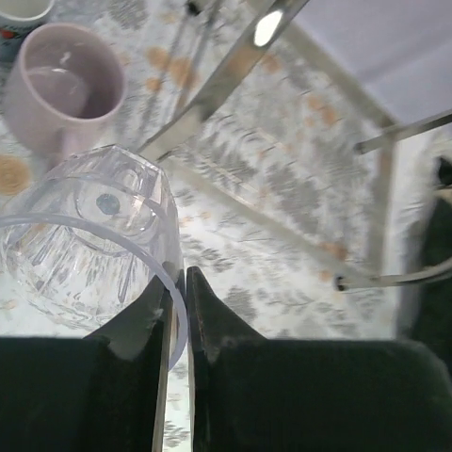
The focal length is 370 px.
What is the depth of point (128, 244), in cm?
10.8
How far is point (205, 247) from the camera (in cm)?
45.4
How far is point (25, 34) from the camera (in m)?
0.304
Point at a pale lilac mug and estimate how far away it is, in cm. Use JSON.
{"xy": [66, 84], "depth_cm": 38.4}
